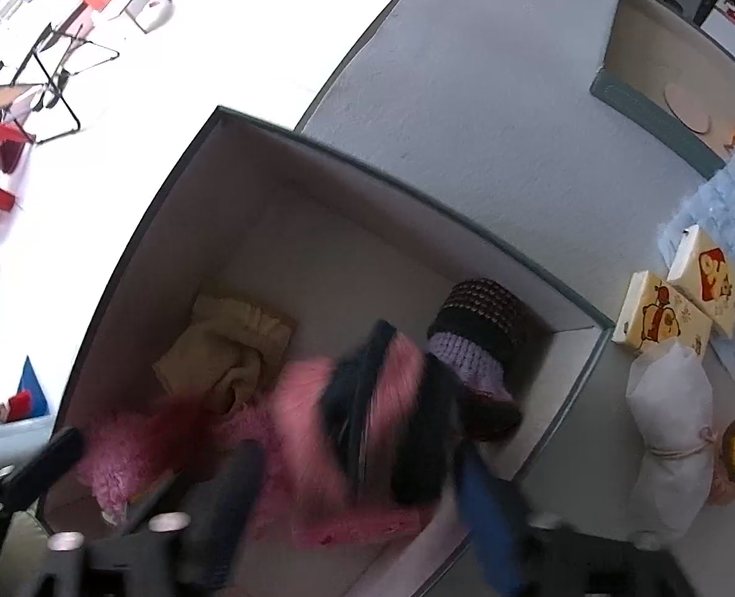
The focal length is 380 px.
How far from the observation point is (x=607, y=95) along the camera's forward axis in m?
0.23

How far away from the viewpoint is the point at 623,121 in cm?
23.5

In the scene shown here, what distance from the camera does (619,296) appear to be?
0.712 ft

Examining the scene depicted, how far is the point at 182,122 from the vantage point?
956mm

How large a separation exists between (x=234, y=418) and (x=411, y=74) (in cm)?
27.5

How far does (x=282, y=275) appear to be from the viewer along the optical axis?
24.2 cm

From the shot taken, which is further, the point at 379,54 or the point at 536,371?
the point at 379,54

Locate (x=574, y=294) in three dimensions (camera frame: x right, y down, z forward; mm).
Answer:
(79, -4, 130)

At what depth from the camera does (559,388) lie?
0.450 feet

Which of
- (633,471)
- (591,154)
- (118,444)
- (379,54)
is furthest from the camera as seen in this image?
(379,54)

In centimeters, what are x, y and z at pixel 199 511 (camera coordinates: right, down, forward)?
(-4.4, 5.4, 8.0)

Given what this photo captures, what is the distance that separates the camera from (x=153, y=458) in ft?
0.56

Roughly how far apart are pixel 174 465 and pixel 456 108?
300 mm

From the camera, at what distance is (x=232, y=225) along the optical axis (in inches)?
9.05

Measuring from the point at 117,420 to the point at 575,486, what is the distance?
29.6cm

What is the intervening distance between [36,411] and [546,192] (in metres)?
1.38

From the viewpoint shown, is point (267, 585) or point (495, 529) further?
point (267, 585)

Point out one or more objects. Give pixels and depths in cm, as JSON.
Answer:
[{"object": "dark knit hat", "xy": [480, 326], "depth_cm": 17.2}, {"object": "grey table", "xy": [489, 86], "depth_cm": 25.2}, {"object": "open white box", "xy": [582, 326], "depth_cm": 14.4}]
